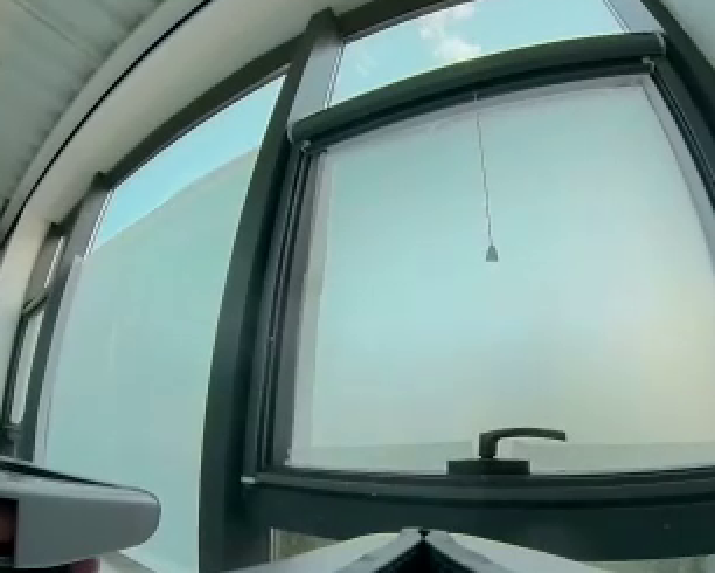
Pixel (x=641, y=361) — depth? 39.4 centimetres
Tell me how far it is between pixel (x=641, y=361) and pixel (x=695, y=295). 14.1 centimetres
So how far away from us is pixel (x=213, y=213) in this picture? 107.3 centimetres
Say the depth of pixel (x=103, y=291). 140.2 centimetres
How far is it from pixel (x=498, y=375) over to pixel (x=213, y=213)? 93.7 centimetres
